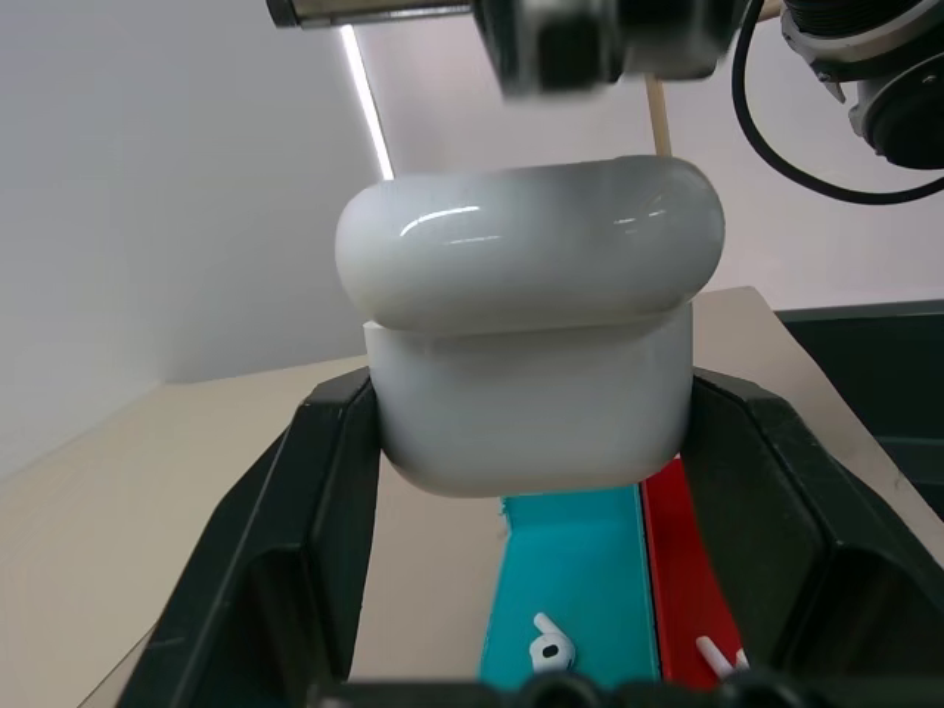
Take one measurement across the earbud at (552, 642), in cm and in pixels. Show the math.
Actual size ≈ 1.5 cm
Endpoints: (533, 642), (571, 642)
Size in pixels = 571 - 533 = 38 px
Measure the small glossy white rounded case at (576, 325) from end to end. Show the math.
Actual size ≈ 4.7 cm
Endpoints: (368, 344), (691, 315)
Size in pixels = √((691 - 368)² + (344 - 315)²) = 324 px
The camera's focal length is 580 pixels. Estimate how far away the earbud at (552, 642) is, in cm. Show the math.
Depth = focal length · actual size / size in pixels = 580 · 1.5 / 38 = 22.9 cm
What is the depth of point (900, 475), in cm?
26.6
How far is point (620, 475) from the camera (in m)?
0.09
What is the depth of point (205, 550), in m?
0.06
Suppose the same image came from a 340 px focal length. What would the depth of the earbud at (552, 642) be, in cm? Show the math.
Depth = focal length · actual size / size in pixels = 340 · 1.5 / 38 = 13.4 cm
